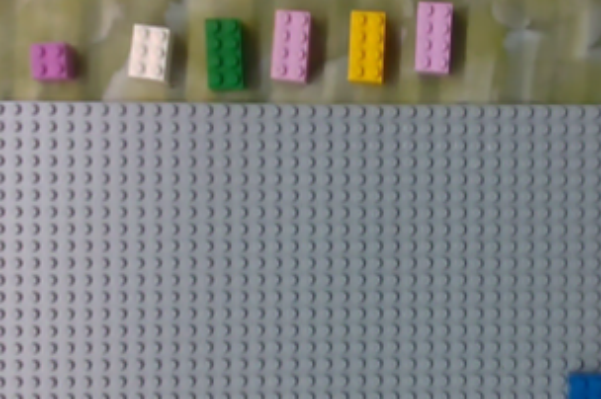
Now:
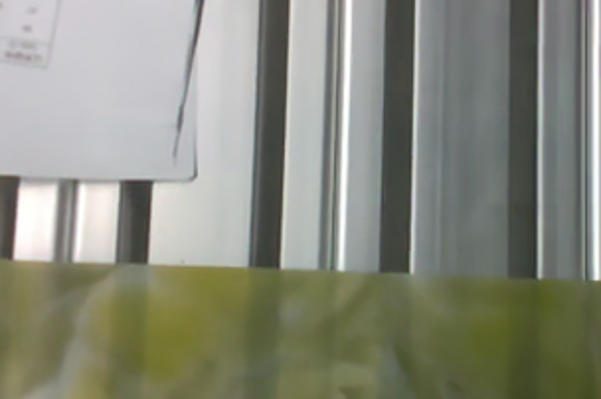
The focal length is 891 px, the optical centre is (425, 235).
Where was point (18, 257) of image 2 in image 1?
out of view
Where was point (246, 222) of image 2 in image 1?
out of view
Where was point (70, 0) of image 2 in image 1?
out of view
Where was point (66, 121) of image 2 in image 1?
out of view
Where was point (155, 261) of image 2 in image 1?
out of view
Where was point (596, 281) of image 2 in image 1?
out of view
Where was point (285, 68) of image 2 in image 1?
out of view
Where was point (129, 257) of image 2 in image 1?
out of view
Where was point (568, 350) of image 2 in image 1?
out of view
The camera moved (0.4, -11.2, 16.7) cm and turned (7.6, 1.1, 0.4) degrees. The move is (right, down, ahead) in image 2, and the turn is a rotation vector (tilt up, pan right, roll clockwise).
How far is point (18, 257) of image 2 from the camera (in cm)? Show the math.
Match in image 1: out of view, so can't triangulate
Depth ≈ 27.1 cm
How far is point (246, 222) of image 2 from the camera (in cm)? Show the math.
Match in image 1: out of view, so can't triangulate
Depth ≈ 27.6 cm
